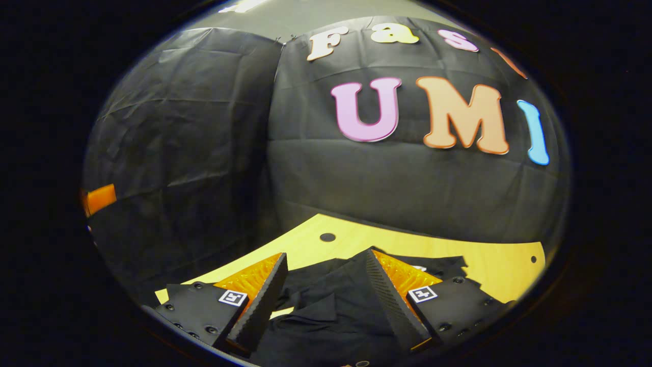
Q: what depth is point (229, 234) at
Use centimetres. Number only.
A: 81.2
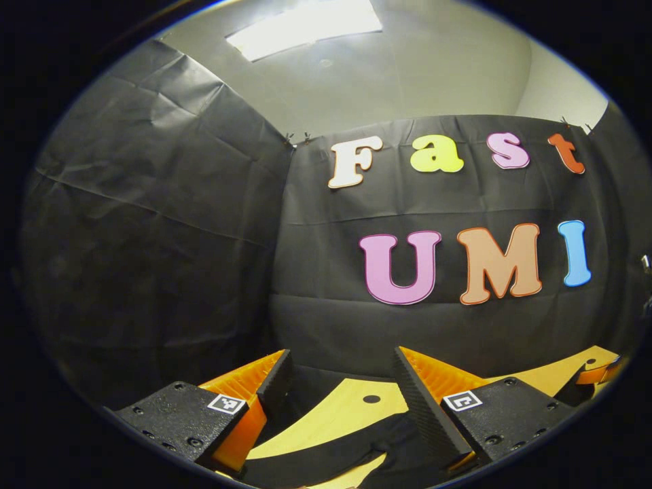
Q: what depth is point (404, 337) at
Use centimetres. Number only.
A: 64.4
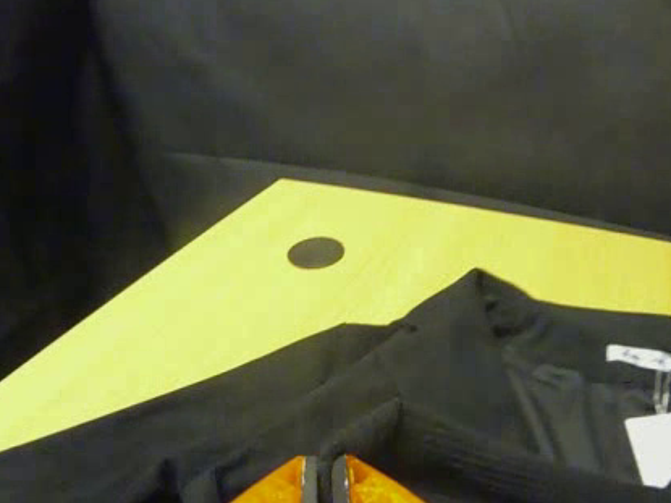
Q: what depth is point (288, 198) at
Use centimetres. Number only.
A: 64.5
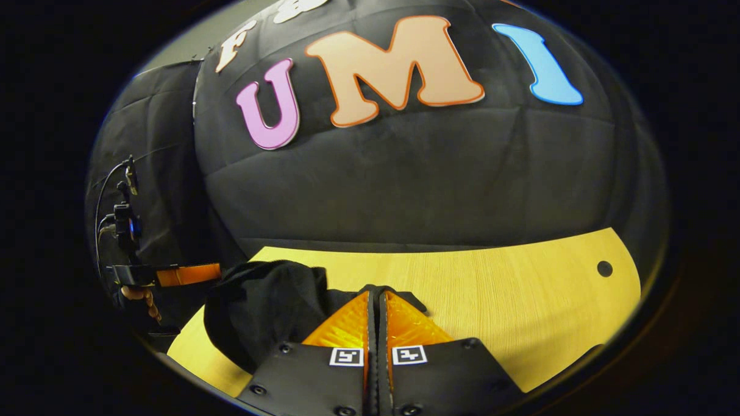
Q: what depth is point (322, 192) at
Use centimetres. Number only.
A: 54.4
